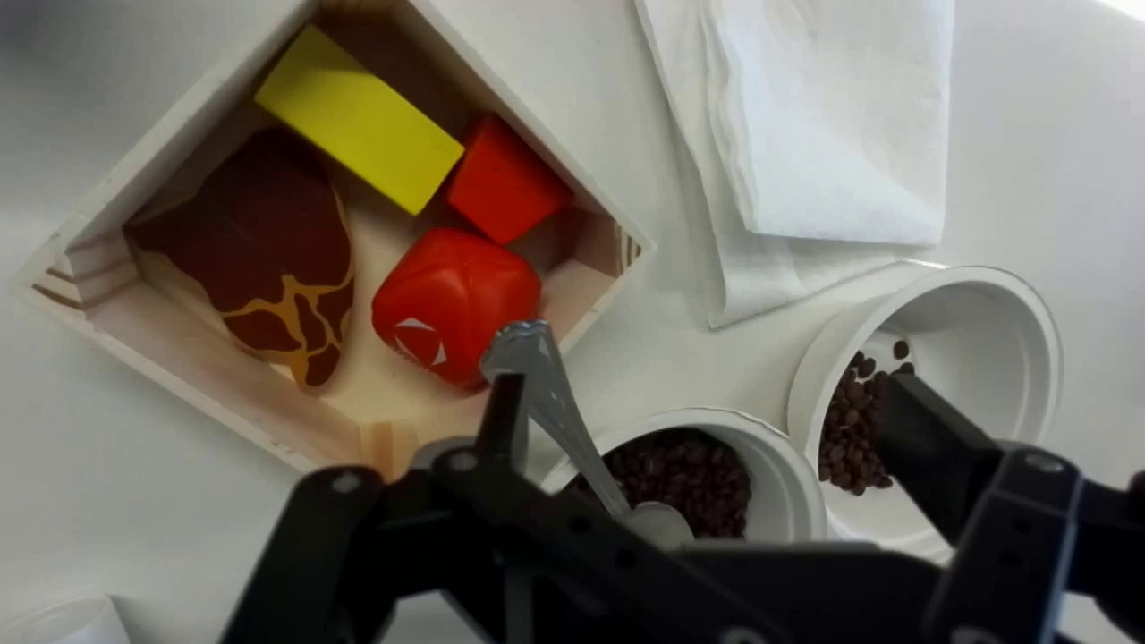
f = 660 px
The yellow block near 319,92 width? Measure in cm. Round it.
roughly 3 centimetres
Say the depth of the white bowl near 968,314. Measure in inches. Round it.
Close to 13 inches.
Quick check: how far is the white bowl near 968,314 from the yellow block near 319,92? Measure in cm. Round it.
That's roughly 31 centimetres.
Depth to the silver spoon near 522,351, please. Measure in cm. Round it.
I'd estimate 19 centimetres.
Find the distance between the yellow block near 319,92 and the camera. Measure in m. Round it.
It's roughly 0.21 metres from the lens.
